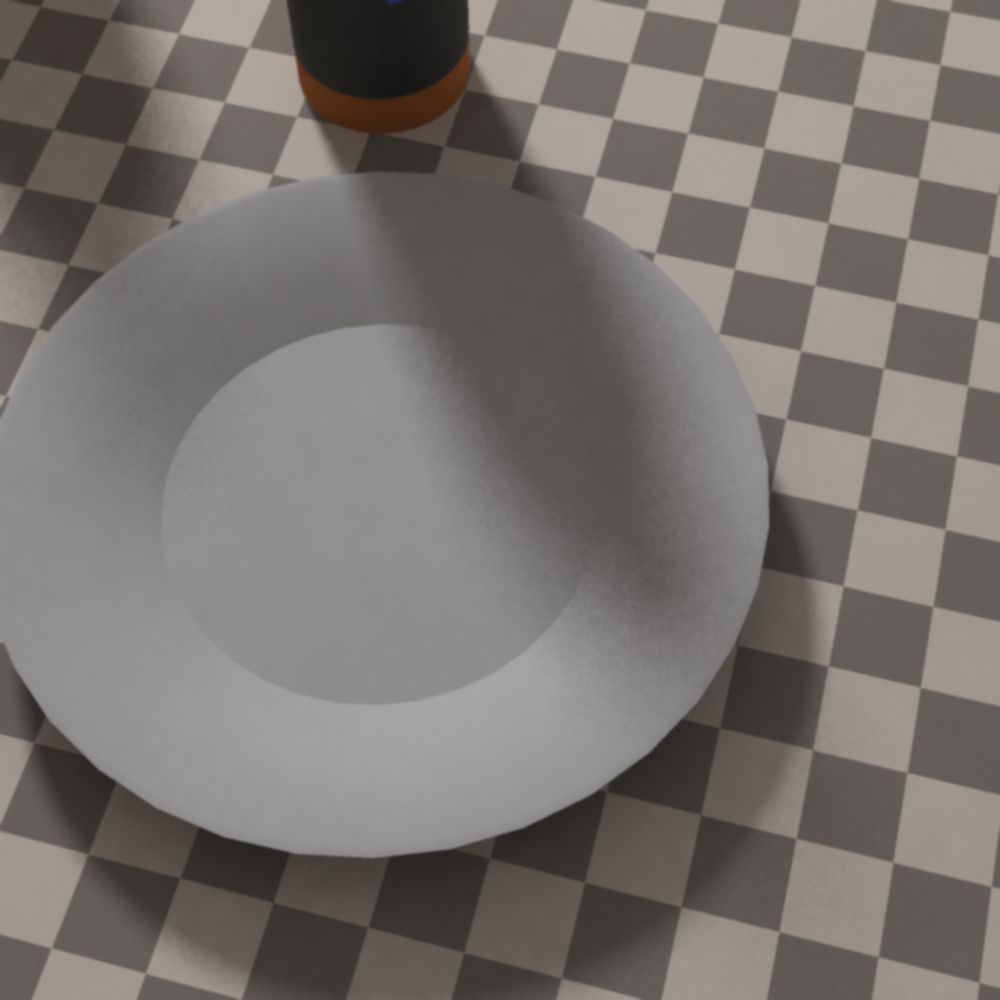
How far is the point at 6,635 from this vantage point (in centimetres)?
42.1

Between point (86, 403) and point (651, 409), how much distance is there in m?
0.149

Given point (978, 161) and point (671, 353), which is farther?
point (978, 161)

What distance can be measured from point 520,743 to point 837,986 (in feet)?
0.297

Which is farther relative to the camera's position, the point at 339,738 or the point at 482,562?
the point at 482,562

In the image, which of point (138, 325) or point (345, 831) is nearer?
point (345, 831)

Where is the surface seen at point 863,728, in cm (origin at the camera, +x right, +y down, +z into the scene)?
(8.9, 5.6, 42.7)

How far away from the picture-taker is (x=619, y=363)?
468 millimetres

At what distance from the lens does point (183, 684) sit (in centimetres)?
42.4

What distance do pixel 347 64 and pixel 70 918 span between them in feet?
0.808

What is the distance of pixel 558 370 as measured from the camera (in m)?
0.472

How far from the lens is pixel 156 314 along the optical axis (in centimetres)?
47.3

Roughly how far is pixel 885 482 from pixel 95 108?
0.852 ft

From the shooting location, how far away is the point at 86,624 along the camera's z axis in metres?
0.428

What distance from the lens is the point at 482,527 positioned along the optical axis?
451 mm

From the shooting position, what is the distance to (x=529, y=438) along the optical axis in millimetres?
464

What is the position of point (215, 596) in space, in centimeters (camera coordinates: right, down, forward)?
(-7.2, 2.4, 44.2)
